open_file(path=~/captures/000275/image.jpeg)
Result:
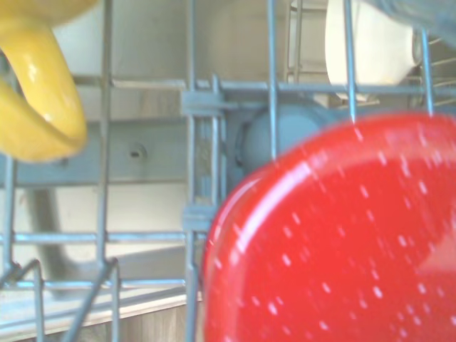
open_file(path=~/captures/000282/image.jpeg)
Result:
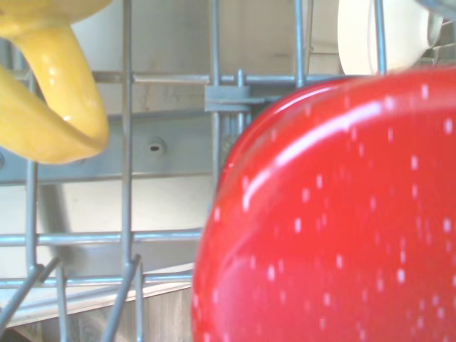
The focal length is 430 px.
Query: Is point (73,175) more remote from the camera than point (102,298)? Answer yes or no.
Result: no
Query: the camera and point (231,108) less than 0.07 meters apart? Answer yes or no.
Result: no
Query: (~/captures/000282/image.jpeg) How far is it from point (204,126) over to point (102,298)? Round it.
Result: 0.31 meters
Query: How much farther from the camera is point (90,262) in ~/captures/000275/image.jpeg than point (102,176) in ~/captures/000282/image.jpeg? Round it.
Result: 0.26 meters
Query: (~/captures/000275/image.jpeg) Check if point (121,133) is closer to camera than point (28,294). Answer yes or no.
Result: yes
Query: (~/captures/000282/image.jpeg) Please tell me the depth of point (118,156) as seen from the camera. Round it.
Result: 0.19 meters
